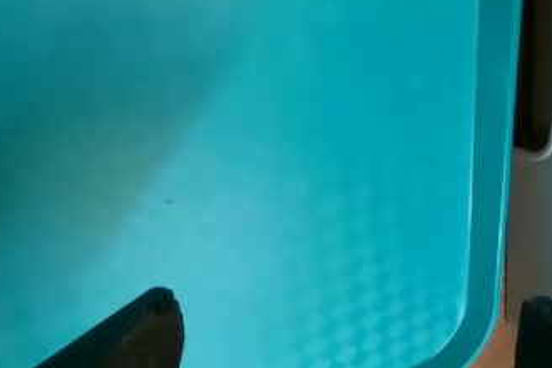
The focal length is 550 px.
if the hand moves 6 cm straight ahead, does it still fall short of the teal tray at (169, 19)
Yep.
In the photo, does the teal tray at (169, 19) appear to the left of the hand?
Yep.
